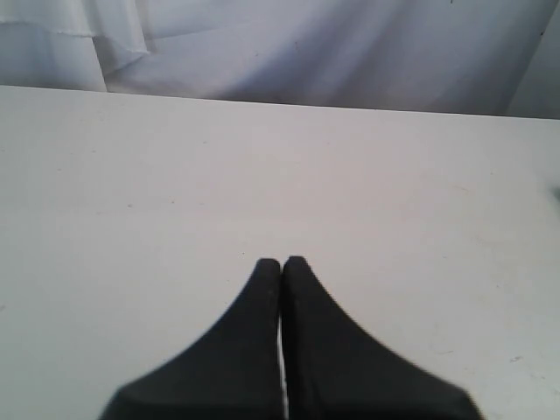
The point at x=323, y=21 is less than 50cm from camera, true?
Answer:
No
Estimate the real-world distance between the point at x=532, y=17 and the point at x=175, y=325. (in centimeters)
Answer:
83.2cm
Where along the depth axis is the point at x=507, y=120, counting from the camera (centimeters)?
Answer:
68.0cm
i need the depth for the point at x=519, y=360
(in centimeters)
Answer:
31.4cm
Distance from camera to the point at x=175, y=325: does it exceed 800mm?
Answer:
No
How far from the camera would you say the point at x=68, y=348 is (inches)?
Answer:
12.0in
